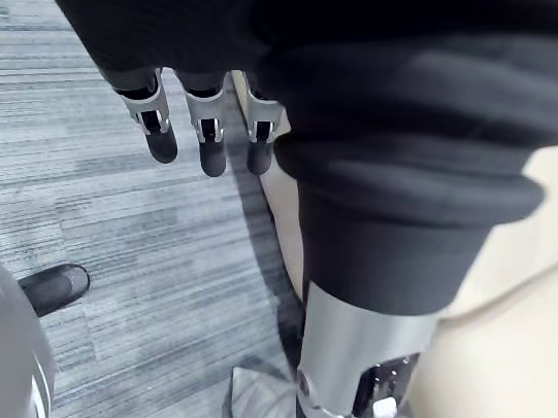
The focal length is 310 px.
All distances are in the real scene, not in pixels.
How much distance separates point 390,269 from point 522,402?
0.438 meters

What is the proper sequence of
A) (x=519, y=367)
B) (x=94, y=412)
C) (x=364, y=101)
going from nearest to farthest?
(x=364, y=101) < (x=519, y=367) < (x=94, y=412)

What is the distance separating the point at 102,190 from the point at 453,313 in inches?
22.33

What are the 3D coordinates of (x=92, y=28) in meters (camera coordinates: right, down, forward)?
(-0.042, -0.040, 0.069)

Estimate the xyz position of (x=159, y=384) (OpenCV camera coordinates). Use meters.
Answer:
(-0.208, 0.305, 0.536)

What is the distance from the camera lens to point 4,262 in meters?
0.474

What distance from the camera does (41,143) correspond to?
1.710ft

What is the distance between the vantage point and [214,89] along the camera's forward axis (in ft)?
0.458

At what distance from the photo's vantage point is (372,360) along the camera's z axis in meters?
0.066

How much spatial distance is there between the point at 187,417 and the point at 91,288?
0.924ft

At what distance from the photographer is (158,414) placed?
0.527 metres

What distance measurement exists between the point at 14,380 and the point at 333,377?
7.80 inches

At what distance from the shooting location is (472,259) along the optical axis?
62 mm

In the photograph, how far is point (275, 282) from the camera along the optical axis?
0.661 metres

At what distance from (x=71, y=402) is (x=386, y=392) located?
596 mm

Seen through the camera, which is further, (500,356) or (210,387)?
(210,387)

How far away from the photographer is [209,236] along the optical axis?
61.5 cm

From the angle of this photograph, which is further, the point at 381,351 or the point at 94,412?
the point at 94,412

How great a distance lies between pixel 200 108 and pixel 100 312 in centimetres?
50.2

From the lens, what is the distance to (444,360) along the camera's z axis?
381 mm

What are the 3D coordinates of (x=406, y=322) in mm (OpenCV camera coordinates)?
(25, 23, 63)

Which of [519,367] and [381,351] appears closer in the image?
[381,351]

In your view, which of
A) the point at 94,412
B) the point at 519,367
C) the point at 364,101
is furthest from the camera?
the point at 94,412
